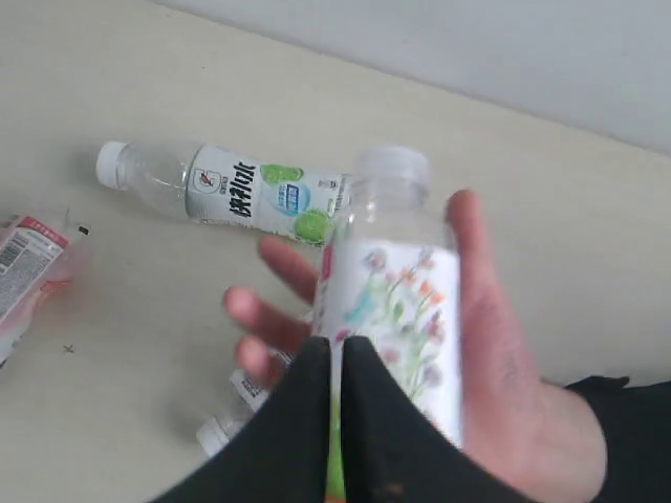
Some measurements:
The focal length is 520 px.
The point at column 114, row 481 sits 37.8 centimetres from the camera.
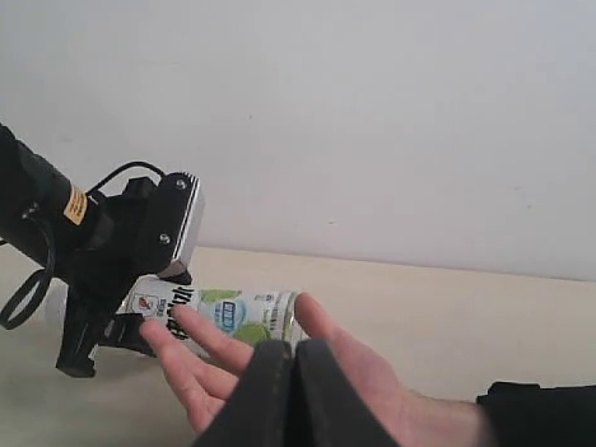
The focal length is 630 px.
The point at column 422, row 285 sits 66.6 centimetres from the camera.
